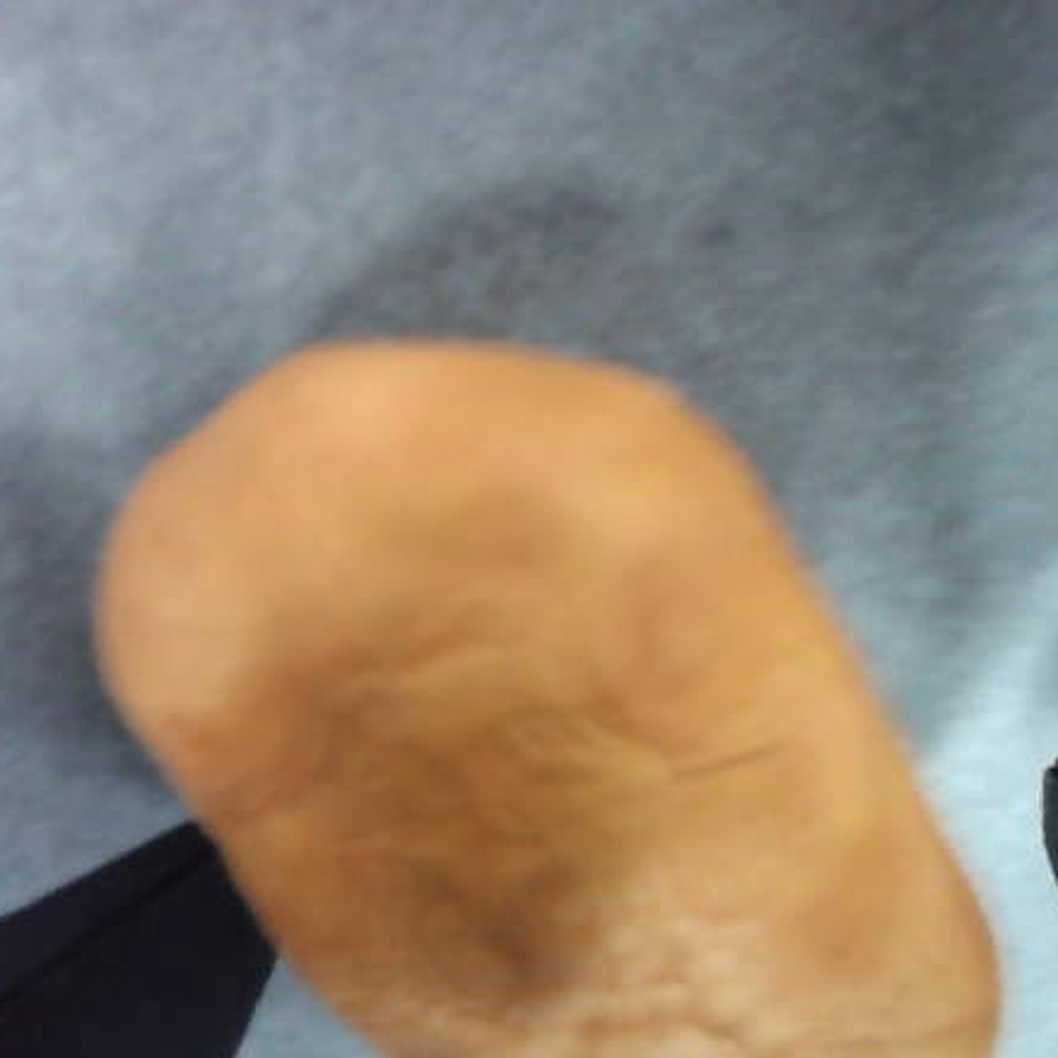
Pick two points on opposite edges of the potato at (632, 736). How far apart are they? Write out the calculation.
Real size ≈ 6.2 cm
Endpoints: (291, 962), (830, 607)
Size in pixels = √((830 − 291)² + (962 − 607)²) = 645 px
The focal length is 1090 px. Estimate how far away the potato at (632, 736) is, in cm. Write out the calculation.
Depth = focal length × real size / size in pixels = 1090 × 6.2 / 645 = 10.5 cm
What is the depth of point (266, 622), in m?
0.095
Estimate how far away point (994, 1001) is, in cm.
12.8
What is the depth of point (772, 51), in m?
0.130
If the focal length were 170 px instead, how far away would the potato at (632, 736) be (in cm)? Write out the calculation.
Depth = focal length × real size / size in pixels = 170 × 6.2 / 645 = 1.6 cm
